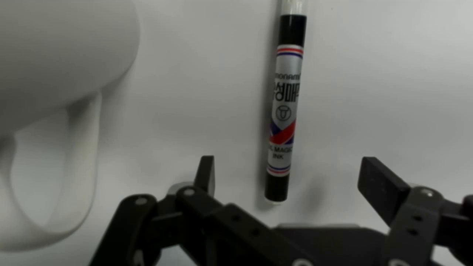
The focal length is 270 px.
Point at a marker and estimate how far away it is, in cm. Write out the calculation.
Pixel: (289, 54)
Edge pixels: (273, 100), (297, 102)
Span in pixels = √((297 - 273)² + (102 - 100)²) = 24 px
Real span ≈ 1.4 cm
Depth = focal length × real span / span in pixels = 270 × 1.4 / 24 = 15.8 cm
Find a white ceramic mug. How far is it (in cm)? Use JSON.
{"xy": [69, 39], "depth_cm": 7.8}
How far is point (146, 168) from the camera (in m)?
0.18
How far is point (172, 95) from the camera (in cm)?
17.2
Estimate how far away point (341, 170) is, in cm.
19.4
